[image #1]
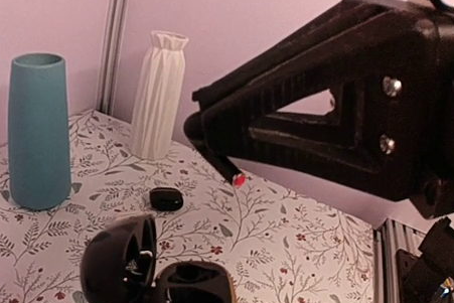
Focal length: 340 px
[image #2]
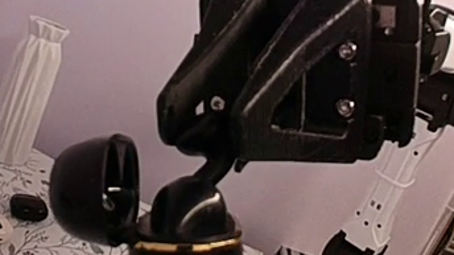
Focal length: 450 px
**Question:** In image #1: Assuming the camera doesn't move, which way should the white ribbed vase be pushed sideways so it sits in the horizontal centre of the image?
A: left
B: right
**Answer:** B

